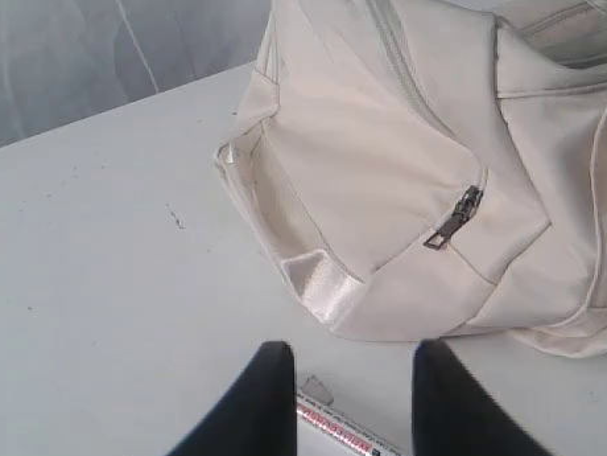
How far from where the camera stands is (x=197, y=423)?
1.058 feet

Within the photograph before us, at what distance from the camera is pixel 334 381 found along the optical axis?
1.071 feet

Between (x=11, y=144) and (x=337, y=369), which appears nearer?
(x=337, y=369)

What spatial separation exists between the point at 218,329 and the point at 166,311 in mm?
43

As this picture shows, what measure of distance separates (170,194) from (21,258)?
0.382 feet

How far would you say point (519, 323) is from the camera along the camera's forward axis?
0.994 ft

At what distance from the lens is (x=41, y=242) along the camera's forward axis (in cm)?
50.7

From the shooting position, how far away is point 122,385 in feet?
1.173

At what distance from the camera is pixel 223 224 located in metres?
0.472

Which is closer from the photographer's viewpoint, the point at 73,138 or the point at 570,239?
the point at 570,239

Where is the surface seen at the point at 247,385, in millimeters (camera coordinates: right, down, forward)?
(-8, 24, 100)

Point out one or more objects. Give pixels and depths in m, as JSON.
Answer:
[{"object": "white marker", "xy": [358, 440], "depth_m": 0.291}]

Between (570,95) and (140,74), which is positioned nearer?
(570,95)

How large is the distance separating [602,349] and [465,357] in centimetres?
6.6

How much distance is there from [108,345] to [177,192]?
0.172 metres

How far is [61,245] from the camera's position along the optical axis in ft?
1.631

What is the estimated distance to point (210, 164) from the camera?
561 millimetres

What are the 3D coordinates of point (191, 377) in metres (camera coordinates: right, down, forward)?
(-0.059, 0.079, 0.350)
